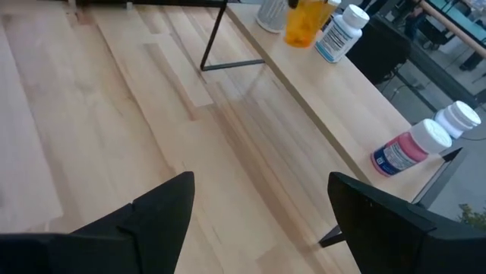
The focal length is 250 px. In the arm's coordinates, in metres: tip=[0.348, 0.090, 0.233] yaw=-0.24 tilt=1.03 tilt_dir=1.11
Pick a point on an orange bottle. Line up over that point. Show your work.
Orange bottle: pixel (307, 17)
Where the gripper would land: (178, 267)
Offset right in the image ≈ 0.099 m
Offset up in the image ≈ 0.276 m
Image right, in the arm's axes = (cos(yaw), sin(yaw)) = (cos(-0.24), sin(-0.24)) = (0.971, -0.238)
Image up, in the arm's axes = (-sin(yaw), cos(yaw)) = (0.238, 0.971)
Move = offset right * image right + offset up * image up = 0.099 * (0.971, -0.238) + 0.276 * (0.238, 0.971) = (0.162, 0.244) m
New position = tip + move = (0.348, 0.090) + (0.162, 0.244) = (0.510, 0.334) m
Distance to move = sqrt(0.162^2 + 0.244^2) = 0.293 m
Lined up before the move (within 0.02 m)? 0.293 >= 0.02, so no
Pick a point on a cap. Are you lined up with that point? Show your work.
Cap: pixel (429, 134)
Where the gripper would land: (178, 267)
Offset right in the image ≈ 0.222 m
Offset up in the image ≈ 0.111 m
Image right, in the arm's axes = (cos(yaw), sin(yaw)) = (cos(-0.24), sin(-0.24)) = (0.971, -0.238)
Image up, in the arm's axes = (-sin(yaw), cos(yaw)) = (0.238, 0.971)
Move = offset right * image right + offset up * image up = 0.222 * (0.971, -0.238) + 0.111 * (0.238, 0.971) = (0.242, 0.055) m
New position = tip + move = (0.348, 0.090) + (0.242, 0.055) = (0.590, 0.145) m
Distance to move = sqrt(0.242^2 + 0.055^2) = 0.248 m
Lined up (within 0.02 m)? 0.248 >= 0.02, so no
